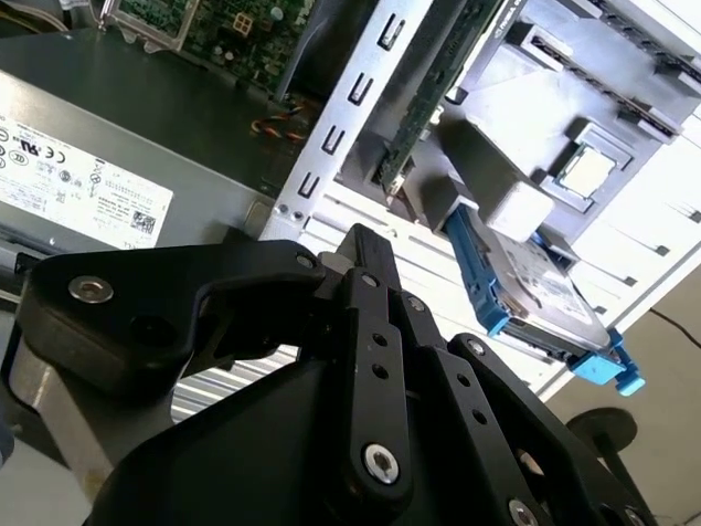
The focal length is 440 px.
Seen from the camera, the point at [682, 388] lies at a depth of 1.696 m.
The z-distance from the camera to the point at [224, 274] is 0.094 m.
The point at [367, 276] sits 0.125 m from the camera.
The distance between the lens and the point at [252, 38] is 0.293 m.
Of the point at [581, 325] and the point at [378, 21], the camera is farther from the point at [581, 325].
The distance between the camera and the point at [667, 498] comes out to 2.142 m.
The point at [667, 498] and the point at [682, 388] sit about 0.849 m from each other.
